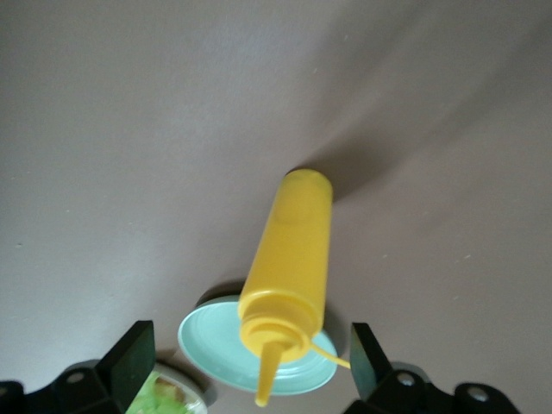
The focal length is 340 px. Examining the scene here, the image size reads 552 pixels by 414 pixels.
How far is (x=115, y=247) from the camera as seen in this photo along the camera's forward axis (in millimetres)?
379

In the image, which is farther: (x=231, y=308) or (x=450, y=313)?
(x=231, y=308)

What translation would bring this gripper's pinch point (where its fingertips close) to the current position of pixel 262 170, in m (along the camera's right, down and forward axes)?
(-0.003, -0.092, 0.124)

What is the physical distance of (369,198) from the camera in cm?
28.6

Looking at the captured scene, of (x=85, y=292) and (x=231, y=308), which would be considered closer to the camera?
(x=231, y=308)

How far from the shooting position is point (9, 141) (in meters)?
0.32

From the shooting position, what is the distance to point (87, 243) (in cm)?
38.4

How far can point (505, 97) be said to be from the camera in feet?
0.73

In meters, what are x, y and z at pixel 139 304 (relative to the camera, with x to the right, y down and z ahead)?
(-0.183, 0.126, 0.437)

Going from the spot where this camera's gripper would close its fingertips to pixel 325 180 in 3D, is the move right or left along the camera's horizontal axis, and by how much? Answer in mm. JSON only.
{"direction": "right", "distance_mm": 50}

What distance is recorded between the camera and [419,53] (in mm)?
216

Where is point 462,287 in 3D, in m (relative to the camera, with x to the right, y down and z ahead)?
(0.182, 0.078, 0.326)

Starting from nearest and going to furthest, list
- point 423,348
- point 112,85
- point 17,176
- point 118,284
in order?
point 112,85 → point 17,176 → point 423,348 → point 118,284

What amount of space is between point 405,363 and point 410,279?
0.14 m

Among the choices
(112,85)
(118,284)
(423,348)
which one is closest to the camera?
(112,85)

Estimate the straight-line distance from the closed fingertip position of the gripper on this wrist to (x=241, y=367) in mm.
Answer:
352

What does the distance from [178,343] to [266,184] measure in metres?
0.31

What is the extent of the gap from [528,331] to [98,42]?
480 mm

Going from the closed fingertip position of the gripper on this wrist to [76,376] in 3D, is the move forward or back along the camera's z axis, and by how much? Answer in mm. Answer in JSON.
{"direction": "back", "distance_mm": 60}

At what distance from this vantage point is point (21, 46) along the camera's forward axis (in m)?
0.26

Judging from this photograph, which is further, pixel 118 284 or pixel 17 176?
pixel 118 284

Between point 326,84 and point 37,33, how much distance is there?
22.2 centimetres

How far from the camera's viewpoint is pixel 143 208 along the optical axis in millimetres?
336

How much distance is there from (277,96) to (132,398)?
0.675ft

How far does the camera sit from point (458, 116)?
0.768ft

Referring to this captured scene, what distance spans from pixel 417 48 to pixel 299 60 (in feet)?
0.25

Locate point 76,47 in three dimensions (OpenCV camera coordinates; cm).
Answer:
(-15.4, -12.3, 25.2)
